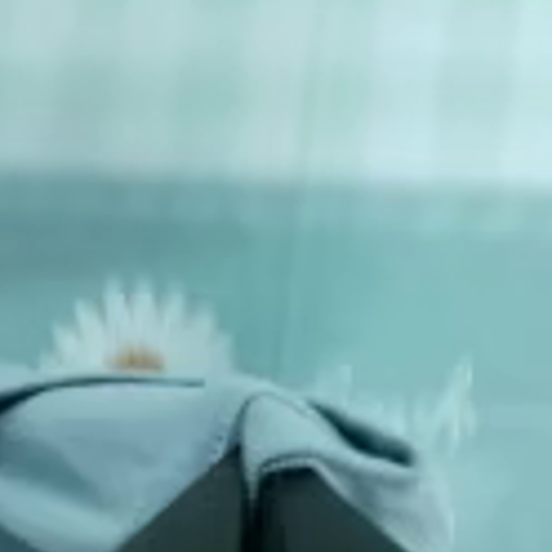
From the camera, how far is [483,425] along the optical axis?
528 mm

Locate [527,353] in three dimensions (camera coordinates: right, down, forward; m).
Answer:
(0.130, 0.040, 0.532)

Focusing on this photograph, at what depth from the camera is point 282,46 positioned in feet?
1.98

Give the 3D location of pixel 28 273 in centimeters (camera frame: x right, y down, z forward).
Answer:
(-14.9, -0.1, 61.0)

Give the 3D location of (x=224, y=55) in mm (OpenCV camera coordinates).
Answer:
(-31, -132, 608)

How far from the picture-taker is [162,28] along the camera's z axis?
0.62 m

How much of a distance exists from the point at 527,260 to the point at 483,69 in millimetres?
113

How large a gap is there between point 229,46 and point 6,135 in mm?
149

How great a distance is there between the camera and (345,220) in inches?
22.32

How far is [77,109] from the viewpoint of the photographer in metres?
0.62

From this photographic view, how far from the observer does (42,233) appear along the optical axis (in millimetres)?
612

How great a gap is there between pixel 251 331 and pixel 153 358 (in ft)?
0.20

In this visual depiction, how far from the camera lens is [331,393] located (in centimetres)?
55.3

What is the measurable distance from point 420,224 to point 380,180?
35 mm

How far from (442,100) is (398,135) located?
0.03 m

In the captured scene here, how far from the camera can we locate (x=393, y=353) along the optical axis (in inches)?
21.39

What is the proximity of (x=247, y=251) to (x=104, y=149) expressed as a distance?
11.3 cm

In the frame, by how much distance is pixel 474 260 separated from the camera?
1.794 ft
